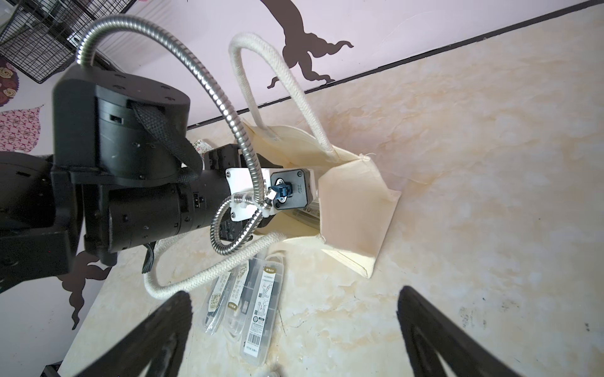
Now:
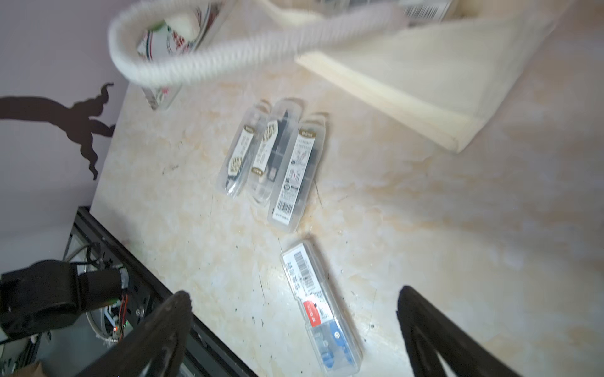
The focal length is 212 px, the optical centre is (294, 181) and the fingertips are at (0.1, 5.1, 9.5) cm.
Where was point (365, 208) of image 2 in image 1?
[317, 331]
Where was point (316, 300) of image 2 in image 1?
out of view
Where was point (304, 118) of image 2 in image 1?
[268, 256]
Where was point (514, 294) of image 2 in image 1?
out of view
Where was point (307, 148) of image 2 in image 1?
[270, 281]
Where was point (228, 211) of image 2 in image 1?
[206, 350]
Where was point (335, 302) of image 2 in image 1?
out of view
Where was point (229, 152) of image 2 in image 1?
[211, 289]
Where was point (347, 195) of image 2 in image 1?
[303, 321]
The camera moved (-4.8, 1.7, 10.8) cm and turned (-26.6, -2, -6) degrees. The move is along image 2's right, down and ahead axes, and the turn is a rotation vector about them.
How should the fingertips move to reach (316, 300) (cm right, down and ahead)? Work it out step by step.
Match in image 1: out of view, so can't triangulate
Depth ≈ 22.5 cm
Right of the camera ≈ 2.3 cm
Down from the camera ≈ 11.8 cm
From the fingertips = (right, down, depth) - fingertips = (2.3, 11.8, 22.5) - (0.1, 5.1, 9.5) = (2.2, 6.7, 13.0) cm
Would closing now pinch that exact spot? no
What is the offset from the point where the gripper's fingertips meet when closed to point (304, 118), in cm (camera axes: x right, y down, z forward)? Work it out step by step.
Match in image 1: (268, 256)
Lens distortion: small, but non-square pixels can throw off triangulation
Depth ≈ 28.4 cm
Right of the camera ≈ 1.4 cm
Down from the camera ≈ -7.8 cm
From the fingertips = (right, down, depth) - fingertips = (1.4, -7.8, 28.4) - (0.1, 5.1, 9.5) = (1.3, -12.9, 18.9) cm
Would closing now pinch that exact spot? no
